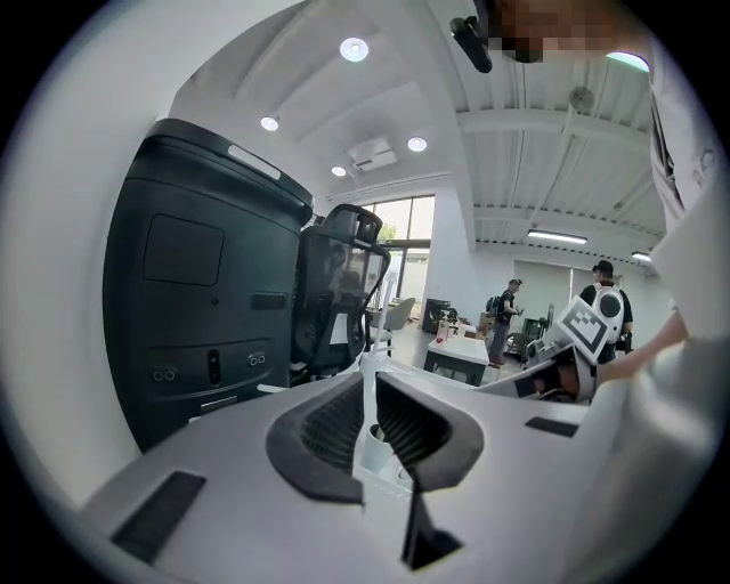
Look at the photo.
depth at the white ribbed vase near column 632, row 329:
Not in view
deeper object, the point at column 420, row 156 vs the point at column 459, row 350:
The point at column 420, row 156
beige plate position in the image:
Not in the image
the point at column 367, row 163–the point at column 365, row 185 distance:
2.8 ft
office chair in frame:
Yes
